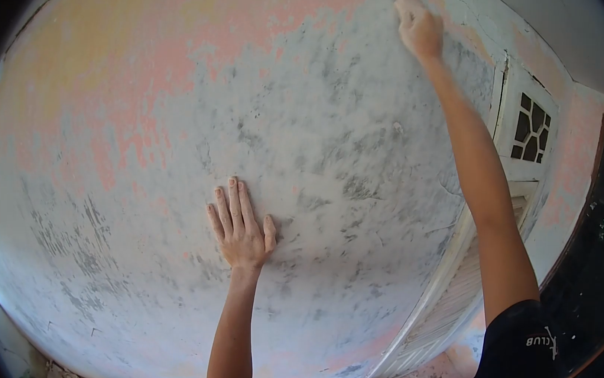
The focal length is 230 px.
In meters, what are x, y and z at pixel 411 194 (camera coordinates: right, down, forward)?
(0.239, 0.011, 0.460)

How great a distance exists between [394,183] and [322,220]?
0.540ft

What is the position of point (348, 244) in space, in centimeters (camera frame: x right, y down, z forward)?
(9.9, 11.9, 47.5)

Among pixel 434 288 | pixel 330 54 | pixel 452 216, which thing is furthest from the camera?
pixel 434 288

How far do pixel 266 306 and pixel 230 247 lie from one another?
225 mm

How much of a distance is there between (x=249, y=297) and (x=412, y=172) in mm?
398

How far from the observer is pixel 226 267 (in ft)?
1.398

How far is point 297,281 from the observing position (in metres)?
0.493

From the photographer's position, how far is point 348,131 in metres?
0.367

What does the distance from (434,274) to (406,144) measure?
51.2 centimetres

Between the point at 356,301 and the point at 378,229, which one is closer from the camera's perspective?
the point at 378,229

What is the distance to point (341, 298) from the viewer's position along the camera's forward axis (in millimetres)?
560

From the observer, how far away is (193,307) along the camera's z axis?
1.499ft

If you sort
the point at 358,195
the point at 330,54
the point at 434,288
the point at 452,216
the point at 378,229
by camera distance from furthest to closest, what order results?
1. the point at 434,288
2. the point at 452,216
3. the point at 378,229
4. the point at 358,195
5. the point at 330,54

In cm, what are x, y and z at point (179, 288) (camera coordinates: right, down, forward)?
(-28.1, 21.7, 42.5)

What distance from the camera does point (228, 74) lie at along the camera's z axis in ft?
0.932

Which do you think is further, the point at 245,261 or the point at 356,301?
the point at 356,301

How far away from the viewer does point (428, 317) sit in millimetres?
818

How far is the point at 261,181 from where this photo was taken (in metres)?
0.370

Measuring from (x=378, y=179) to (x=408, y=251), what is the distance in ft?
0.846

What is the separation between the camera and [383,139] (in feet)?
1.273

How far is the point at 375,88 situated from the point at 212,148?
280mm

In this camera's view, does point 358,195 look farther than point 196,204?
Yes
